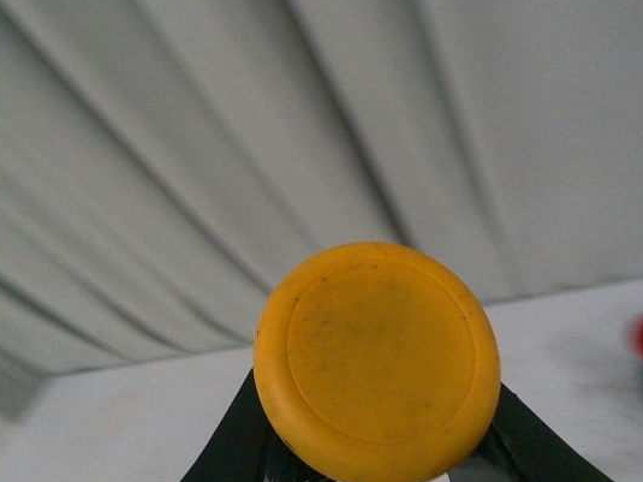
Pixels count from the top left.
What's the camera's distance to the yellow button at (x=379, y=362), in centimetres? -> 6.9 centimeters.
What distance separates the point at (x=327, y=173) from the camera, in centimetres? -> 35.3 centimeters.
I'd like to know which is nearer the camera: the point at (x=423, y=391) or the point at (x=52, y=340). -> The point at (x=423, y=391).
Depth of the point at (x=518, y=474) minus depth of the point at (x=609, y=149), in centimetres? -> -24.0 centimeters.
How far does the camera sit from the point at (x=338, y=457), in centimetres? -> 6.3 centimeters.
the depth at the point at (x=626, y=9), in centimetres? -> 24.6 centimeters.
